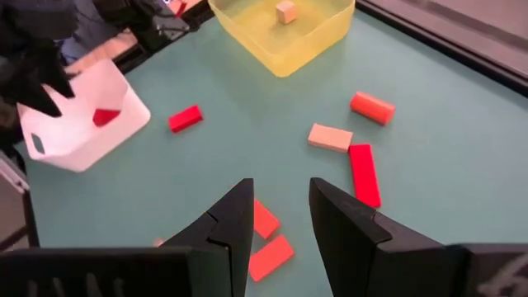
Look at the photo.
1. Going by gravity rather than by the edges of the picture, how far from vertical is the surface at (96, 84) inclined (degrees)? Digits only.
12
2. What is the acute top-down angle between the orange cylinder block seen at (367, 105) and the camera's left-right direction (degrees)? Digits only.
40
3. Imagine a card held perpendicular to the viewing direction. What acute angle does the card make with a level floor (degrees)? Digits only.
31
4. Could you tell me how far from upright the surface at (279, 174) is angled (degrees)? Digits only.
90
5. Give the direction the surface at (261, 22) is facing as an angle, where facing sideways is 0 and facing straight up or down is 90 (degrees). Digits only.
89
